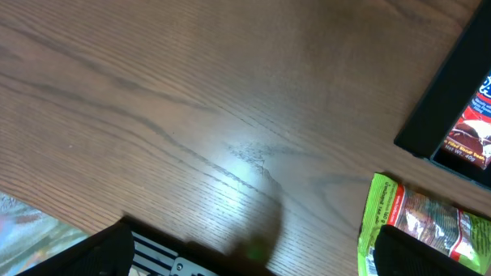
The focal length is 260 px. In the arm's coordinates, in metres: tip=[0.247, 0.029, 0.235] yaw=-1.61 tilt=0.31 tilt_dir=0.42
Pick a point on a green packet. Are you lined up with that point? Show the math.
Green packet: pixel (470, 238)
Spot straight below the gripper: (277, 137)
Gap right in the picture ≈ 0.219 m
Gap up in the picture ≈ -0.100 m
Picture right, in the arm's axes = (cos(yaw), sin(yaw)) = (cos(-1.61), sin(-1.61)) = (-0.039, -0.999)
Picture up, in the arm's axes = (-sin(yaw), cos(yaw)) = (0.999, -0.039)
Move = gap right * picture right + gap up * picture up = 0.219 * (-0.039, -0.999) + (-0.100) * (0.999, -0.039) = (-0.108, -0.215) m
Goal = tip + move = (0.247, 0.029) + (-0.108, -0.215) = (0.139, -0.186) m
Length of the move = sqrt((-0.108)^2 + (-0.215)^2) = 0.241 m
Lined up (within 0.02 m)? 0.241 >= 0.02, so no
